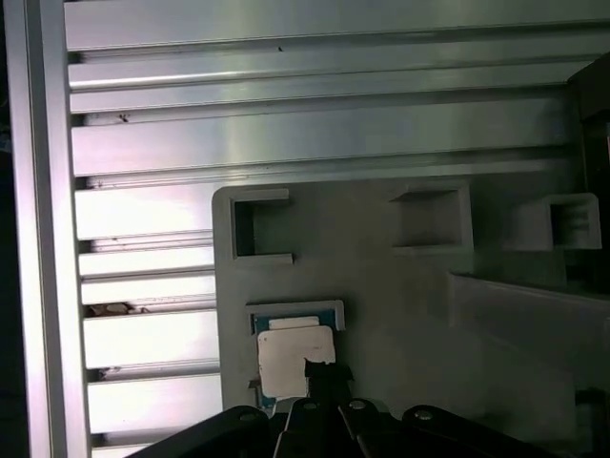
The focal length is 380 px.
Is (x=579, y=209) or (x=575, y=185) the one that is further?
(x=575, y=185)

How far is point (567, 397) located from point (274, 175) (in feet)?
0.75

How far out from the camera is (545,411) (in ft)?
0.76

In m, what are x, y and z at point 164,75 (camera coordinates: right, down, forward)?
(-0.088, -0.100, 0.237)

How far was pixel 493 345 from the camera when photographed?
23.1cm

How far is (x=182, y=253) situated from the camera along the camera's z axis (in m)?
0.23

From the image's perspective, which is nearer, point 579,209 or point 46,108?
point 579,209

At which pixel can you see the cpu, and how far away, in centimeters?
[284, 361], 21.3 centimeters

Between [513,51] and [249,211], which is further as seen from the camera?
[513,51]

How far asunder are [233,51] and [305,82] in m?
0.05

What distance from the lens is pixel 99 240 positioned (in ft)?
0.77

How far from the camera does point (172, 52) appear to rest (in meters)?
0.24

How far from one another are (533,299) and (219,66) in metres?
0.21

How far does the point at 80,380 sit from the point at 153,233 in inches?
3.98

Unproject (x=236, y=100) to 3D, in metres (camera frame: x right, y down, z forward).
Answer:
(-0.042, -0.084, 0.238)

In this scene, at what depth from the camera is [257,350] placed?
215 mm

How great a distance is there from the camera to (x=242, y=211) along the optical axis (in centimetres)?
20.7

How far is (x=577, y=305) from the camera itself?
0.12 metres
